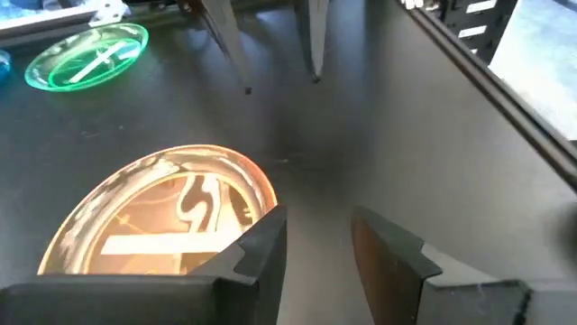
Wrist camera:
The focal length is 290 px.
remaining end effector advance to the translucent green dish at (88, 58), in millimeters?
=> 317 millimeters.
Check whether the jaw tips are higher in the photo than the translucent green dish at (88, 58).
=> No.
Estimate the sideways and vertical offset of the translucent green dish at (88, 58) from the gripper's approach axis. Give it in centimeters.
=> Left by 28.4 centimeters; up by 5.8 centimeters.
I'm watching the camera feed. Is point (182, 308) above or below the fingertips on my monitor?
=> Below.
